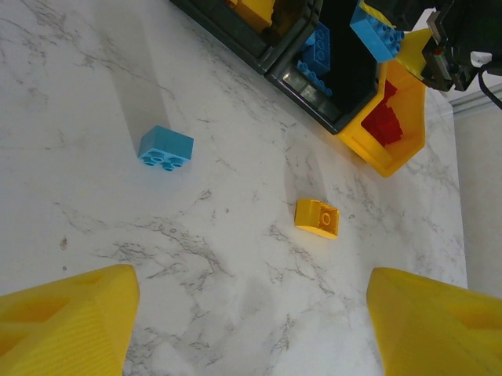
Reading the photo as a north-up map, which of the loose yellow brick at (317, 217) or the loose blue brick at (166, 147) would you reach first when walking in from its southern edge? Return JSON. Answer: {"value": "the loose yellow brick"}
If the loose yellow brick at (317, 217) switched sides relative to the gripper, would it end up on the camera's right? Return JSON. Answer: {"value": "no"}
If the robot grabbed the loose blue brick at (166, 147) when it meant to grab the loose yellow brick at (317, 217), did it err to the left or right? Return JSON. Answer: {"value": "left"}
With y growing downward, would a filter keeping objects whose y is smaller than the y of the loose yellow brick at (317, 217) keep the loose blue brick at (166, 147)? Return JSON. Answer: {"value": "yes"}
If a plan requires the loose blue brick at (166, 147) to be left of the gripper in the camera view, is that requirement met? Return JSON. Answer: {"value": "yes"}
